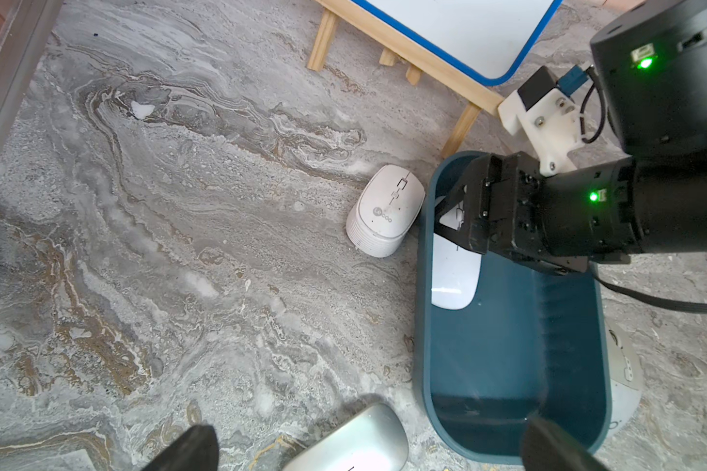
Input: Give the straight-line distance between the dark teal storage box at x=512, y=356 and the tool tip. Report lengths in metres. A rough figure will do.
Output: 0.27
Input: Self-check: in my camera frame, up or down to aim at the wooden easel?
Output: up
Input: Is the wooden easel positioned to the left or right of the gripper in this frame?
Output: right
